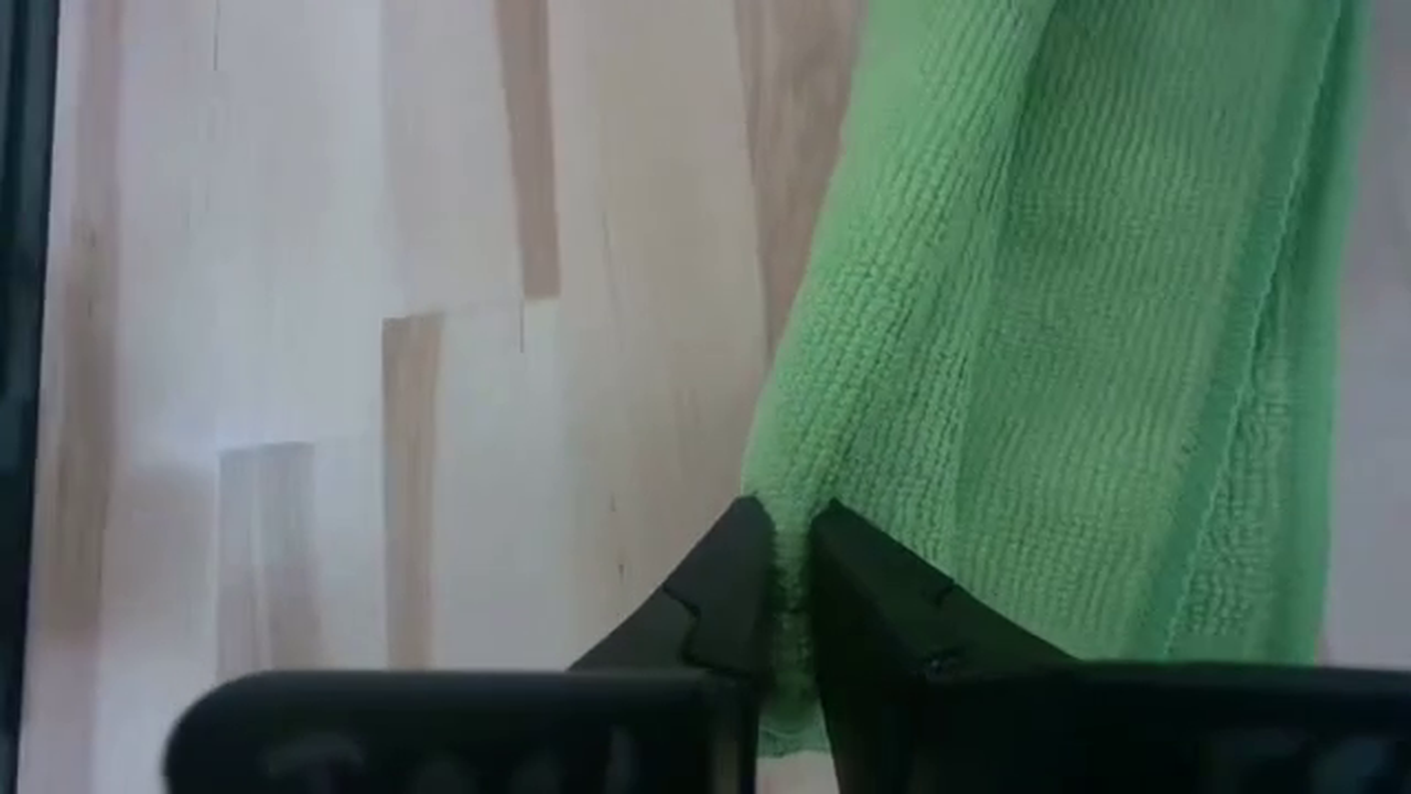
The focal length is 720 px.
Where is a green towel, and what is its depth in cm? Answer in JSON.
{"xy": [1050, 389], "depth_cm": 12.1}
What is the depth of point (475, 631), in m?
0.147
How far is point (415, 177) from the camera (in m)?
0.164
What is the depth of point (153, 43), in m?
0.186
